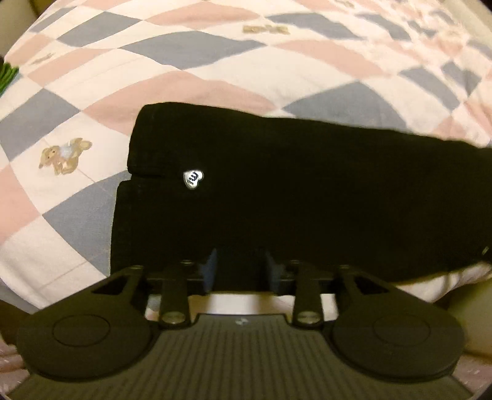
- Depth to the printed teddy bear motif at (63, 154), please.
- About 19.7 cm
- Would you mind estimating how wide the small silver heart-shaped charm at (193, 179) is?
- About 1.7 cm
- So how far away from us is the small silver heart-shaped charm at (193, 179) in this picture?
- About 18.3 cm
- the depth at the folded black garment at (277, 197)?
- About 18.9 cm
